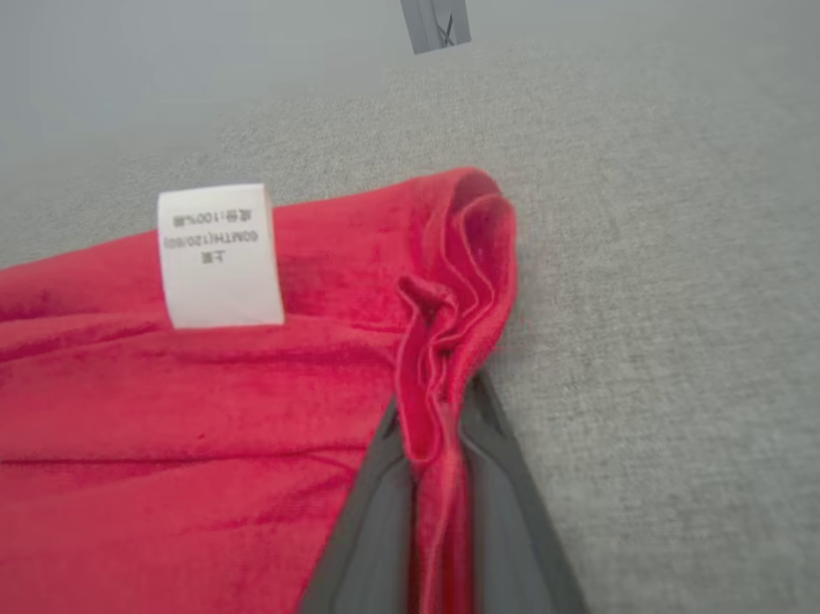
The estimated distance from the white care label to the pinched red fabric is 2.4 inches.
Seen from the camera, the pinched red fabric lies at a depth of 3.2 inches.
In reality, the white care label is 1.1 inches wide.
